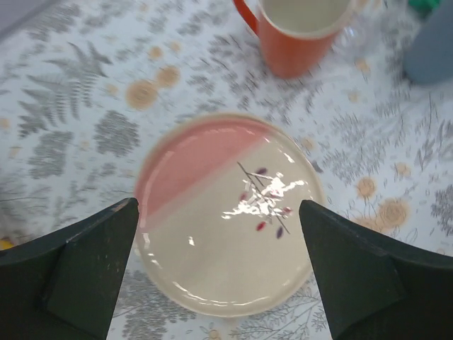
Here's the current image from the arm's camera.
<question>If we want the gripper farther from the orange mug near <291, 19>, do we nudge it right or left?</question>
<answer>left</answer>
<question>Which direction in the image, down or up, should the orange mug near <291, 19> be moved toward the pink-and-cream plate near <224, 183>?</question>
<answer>down</answer>
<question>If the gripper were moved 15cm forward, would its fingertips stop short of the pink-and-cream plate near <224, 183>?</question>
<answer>no</answer>
